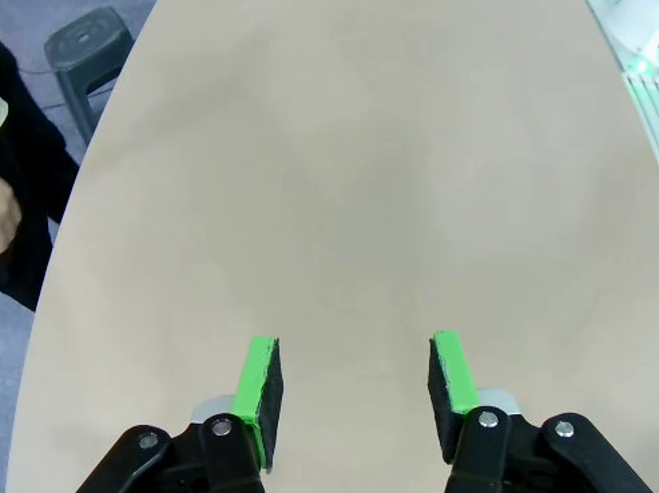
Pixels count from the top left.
**Question:** Can you tell if point [431, 287] is closer to the camera than point [417, 444]? (yes/no)
**Answer:** no

**Question:** What depth does the camera see point [491, 193] at?
**Answer:** about 41.3 centimeters

**Question:** Does point [358, 490] fall at a range of less than 70 centimeters from the camera? (yes/no)
**Answer:** yes

**Question:** From this vantage point, how far off is point [528, 60]?
**Answer:** about 49.6 centimeters

**Question:** For this image, determine the depth of point [425, 265].
**Answer:** about 38.5 centimeters

**Question:** How far does point [401, 11] lie from the point of view of this shot?
**Answer:** about 54.0 centimeters

